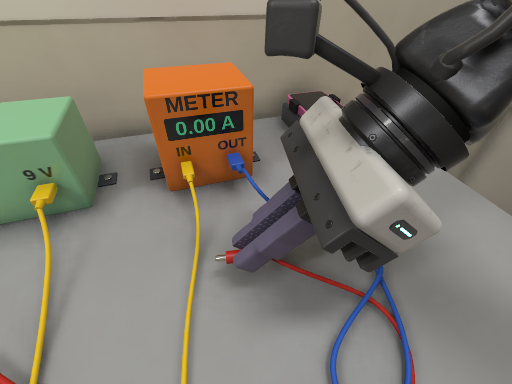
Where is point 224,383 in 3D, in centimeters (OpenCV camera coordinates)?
(-2.2, 13.1, 17.4)

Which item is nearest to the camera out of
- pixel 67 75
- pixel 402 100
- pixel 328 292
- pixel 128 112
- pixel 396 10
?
pixel 402 100

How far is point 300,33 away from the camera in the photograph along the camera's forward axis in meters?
0.116

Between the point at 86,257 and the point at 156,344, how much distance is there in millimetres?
117

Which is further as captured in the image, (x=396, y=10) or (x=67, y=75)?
(x=396, y=10)

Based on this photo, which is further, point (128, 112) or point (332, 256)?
point (128, 112)

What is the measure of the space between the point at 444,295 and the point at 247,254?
18.1 cm

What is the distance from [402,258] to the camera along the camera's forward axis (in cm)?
25.2

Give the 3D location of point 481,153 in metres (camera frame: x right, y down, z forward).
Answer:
(0.741, -0.127, 0.833)

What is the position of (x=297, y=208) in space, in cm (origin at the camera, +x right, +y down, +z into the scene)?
(2.7, 1.1, 16.7)

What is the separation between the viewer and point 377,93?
0.128 metres

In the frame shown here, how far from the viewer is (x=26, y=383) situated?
17.2 cm

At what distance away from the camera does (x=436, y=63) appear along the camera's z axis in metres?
0.111

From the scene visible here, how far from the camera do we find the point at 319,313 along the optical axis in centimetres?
21.0

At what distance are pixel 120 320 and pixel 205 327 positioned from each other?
0.226ft

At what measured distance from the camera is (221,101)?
26.2cm

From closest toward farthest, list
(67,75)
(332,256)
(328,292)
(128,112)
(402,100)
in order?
1. (402,100)
2. (328,292)
3. (332,256)
4. (67,75)
5. (128,112)

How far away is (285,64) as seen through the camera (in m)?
0.442

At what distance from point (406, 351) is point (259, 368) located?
0.352 feet

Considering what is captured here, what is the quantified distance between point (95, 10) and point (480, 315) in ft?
1.712

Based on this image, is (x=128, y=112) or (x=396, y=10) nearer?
(x=128, y=112)

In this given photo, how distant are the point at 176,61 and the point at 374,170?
14.54 inches

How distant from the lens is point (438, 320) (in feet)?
0.683
